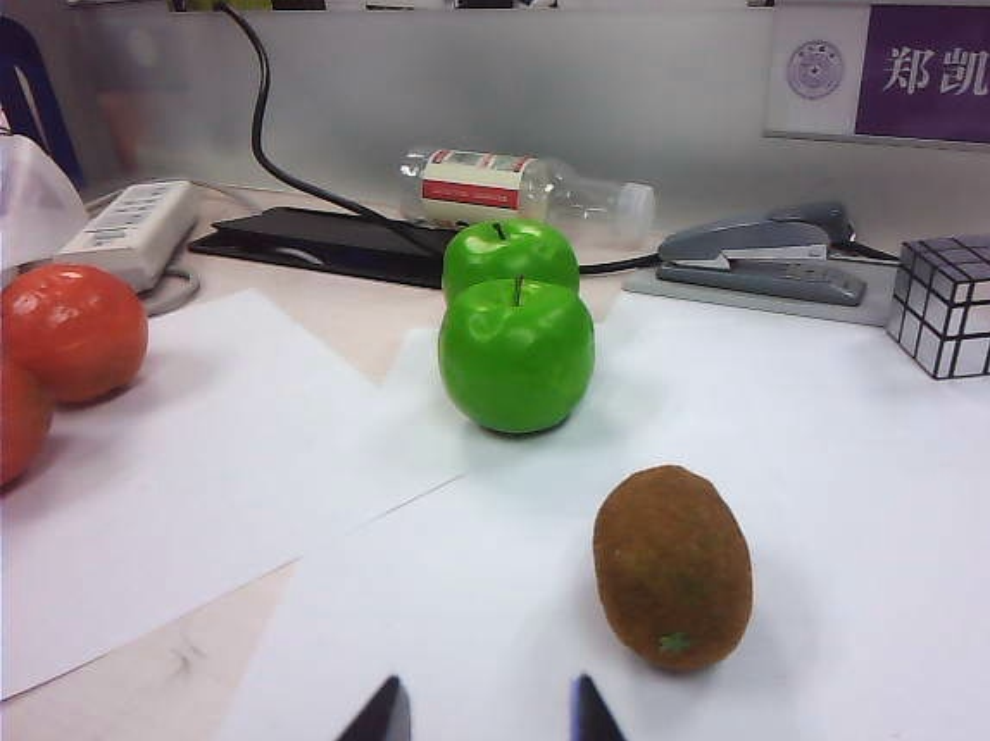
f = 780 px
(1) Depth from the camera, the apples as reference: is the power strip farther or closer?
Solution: farther
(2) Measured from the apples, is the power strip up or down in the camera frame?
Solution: up
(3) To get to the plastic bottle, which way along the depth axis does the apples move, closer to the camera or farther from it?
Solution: farther
